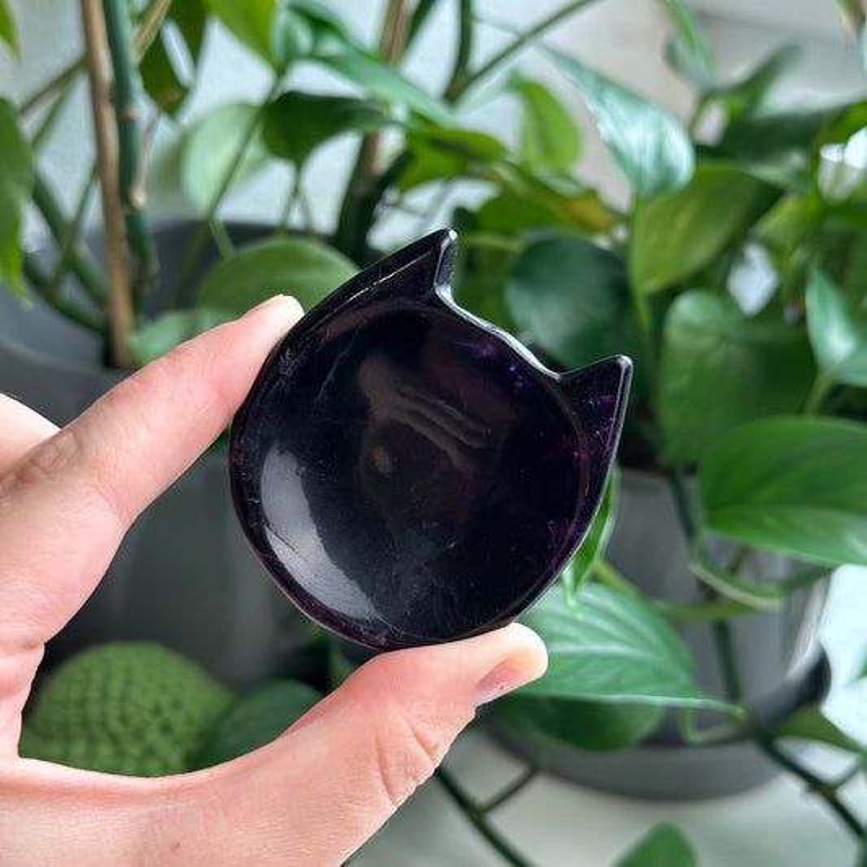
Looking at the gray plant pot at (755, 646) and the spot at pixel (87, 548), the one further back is the gray plant pot at (755, 646).
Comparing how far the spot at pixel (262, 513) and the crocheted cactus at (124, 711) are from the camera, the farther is the crocheted cactus at (124, 711).
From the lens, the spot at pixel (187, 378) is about 39.3 centimeters away.
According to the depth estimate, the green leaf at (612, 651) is 51.6 centimeters from the camera.
